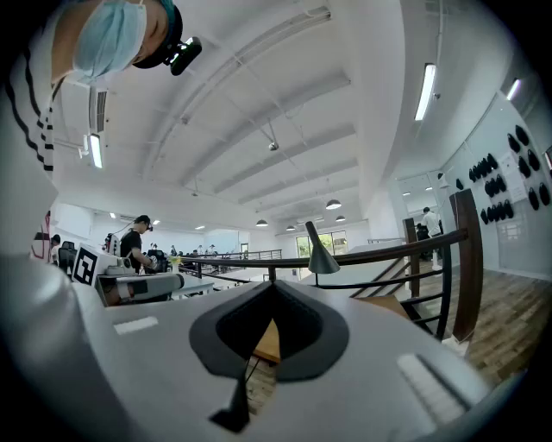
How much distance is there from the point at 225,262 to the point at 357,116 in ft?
13.653

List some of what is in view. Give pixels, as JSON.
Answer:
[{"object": "closed point", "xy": [273, 286]}]

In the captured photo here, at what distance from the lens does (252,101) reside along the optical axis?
2.083 m

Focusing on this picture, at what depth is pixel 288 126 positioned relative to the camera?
281.8 cm

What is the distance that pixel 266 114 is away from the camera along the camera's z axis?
7.969 feet

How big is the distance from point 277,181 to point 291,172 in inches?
31.32

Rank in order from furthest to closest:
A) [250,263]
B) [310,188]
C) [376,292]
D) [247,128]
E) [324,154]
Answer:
[310,188]
[324,154]
[247,128]
[376,292]
[250,263]

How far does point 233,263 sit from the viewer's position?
1541mm

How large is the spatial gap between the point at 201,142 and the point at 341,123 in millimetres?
3705

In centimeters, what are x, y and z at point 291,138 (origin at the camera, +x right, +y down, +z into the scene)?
(52.0, -215.4, 323.4)

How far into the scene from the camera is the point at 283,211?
7.193 metres

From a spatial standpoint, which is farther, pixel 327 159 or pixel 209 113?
pixel 327 159

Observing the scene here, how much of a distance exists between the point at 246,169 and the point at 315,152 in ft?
7.838

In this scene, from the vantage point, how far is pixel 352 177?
4.826m

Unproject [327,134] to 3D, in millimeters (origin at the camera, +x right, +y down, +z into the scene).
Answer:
(1494, -2287, 3087)

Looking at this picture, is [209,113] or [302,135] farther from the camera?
[302,135]

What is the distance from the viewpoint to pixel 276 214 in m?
7.370

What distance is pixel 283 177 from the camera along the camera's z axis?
16.334 ft
